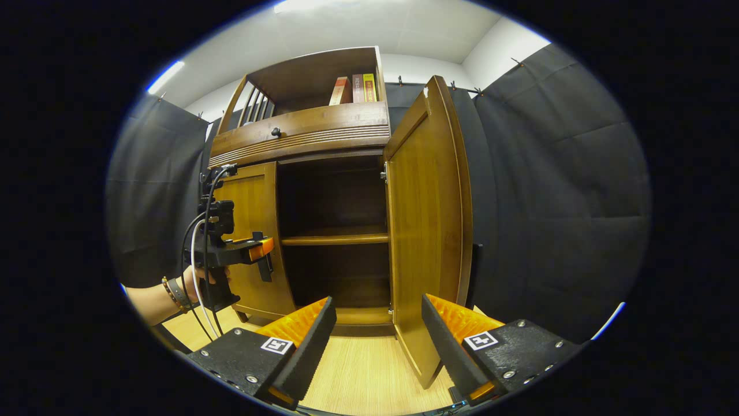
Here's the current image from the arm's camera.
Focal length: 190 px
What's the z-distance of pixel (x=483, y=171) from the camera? Approximately 856 millimeters
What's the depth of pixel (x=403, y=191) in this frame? Approximately 292 millimeters
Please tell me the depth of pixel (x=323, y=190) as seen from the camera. Approximately 782 millimeters
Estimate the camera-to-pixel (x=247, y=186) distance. Approximately 426 millimeters
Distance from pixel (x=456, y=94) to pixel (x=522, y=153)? Approximately 610 millimeters
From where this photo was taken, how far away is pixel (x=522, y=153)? Approximately 676 millimeters
